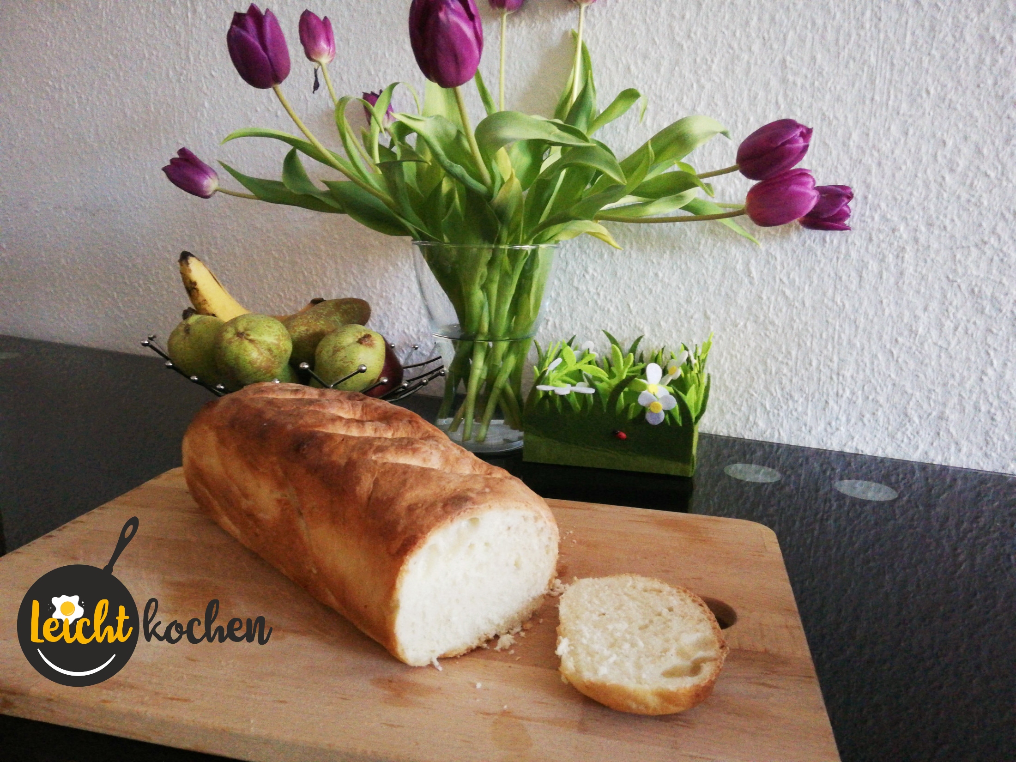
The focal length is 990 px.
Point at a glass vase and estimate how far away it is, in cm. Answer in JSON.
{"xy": [483, 334], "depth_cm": 79.9}
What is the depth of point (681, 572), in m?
0.660
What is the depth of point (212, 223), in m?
1.015
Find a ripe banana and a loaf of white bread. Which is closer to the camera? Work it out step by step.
Ripe banana: at (207, 290), depth: about 89.7 cm
Loaf of white bread: at (375, 515), depth: about 59.2 cm
Depths: 59.2 < 89.7
Closer to the camera: loaf of white bread
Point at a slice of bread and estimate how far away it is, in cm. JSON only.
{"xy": [638, 643], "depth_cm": 57.8}
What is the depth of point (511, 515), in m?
0.608
